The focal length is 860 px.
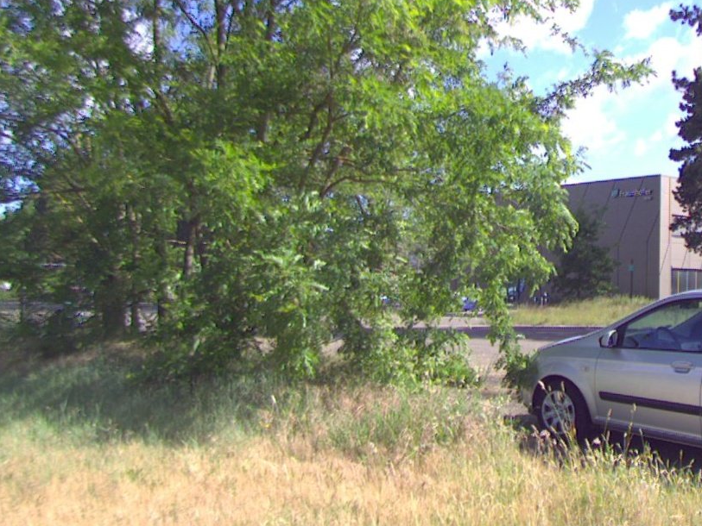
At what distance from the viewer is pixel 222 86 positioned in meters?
7.94

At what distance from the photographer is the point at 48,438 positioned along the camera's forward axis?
7.13 m

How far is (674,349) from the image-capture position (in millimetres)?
6807

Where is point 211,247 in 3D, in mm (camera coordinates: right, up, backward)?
(-1602, 167, -10337)

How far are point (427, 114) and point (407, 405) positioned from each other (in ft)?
8.77

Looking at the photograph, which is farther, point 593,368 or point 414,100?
point 414,100

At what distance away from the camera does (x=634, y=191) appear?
212ft

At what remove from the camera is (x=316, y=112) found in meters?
9.69

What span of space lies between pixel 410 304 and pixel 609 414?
3.02 m

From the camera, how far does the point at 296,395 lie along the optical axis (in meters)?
8.20

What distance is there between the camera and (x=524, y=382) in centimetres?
798

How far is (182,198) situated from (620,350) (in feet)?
13.0

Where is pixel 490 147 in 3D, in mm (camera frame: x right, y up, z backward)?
(1235, 974, -7435)

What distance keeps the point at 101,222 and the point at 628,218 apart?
59819 millimetres

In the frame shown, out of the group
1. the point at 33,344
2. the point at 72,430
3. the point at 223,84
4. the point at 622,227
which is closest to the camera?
the point at 72,430

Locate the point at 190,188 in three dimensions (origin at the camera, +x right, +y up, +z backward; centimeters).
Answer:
(-137, 62, -773)

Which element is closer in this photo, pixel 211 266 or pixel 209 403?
pixel 209 403

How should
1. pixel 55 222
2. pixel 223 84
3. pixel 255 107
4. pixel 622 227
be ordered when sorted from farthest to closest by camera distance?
1. pixel 622 227
2. pixel 55 222
3. pixel 255 107
4. pixel 223 84

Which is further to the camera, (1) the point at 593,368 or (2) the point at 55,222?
(2) the point at 55,222

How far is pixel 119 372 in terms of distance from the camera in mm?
9290

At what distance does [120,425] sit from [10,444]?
2.72 feet

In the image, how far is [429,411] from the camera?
700 centimetres

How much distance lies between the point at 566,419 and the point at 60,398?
477 centimetres
